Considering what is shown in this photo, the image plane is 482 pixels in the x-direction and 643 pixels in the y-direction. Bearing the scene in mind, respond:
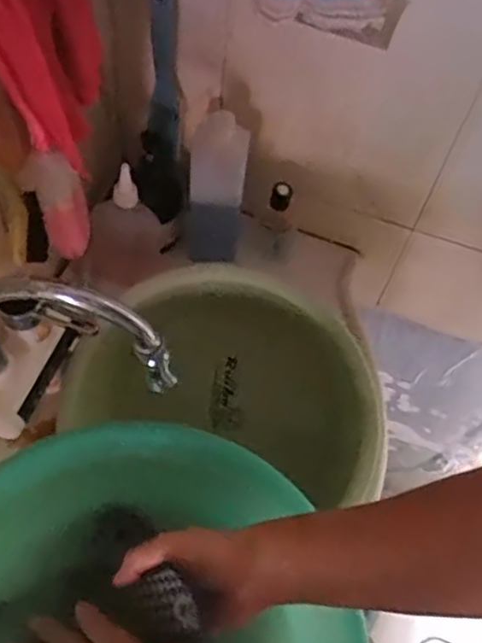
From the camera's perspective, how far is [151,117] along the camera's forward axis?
716 mm

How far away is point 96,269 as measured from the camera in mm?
791

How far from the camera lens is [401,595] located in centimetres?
43.7

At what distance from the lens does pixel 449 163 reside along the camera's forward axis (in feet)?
2.302

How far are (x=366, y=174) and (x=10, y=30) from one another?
0.430m

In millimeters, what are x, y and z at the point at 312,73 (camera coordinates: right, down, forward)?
(71, -247, 666)

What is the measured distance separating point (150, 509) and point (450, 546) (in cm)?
28.1

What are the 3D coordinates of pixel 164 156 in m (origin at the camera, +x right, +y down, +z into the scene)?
(-0.087, -0.187, 0.745)

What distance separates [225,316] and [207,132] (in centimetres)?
20.2

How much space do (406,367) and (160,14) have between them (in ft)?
2.047

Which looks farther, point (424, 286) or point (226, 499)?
point (424, 286)

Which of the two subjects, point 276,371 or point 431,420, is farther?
point 431,420

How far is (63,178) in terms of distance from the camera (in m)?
0.571

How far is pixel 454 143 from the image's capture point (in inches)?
26.64

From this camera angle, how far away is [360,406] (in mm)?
771

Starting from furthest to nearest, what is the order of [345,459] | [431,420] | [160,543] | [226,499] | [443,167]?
[431,420] > [345,459] > [443,167] > [226,499] > [160,543]

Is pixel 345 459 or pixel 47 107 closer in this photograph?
pixel 47 107

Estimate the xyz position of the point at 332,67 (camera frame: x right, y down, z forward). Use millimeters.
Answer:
(88, -247, 649)

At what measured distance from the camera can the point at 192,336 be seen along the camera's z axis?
77.4cm

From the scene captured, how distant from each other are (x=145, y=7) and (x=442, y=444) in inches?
33.20

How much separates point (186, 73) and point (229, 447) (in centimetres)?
41.0

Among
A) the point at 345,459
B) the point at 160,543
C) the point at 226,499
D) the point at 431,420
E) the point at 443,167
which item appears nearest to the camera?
the point at 160,543

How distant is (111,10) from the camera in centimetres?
63.4
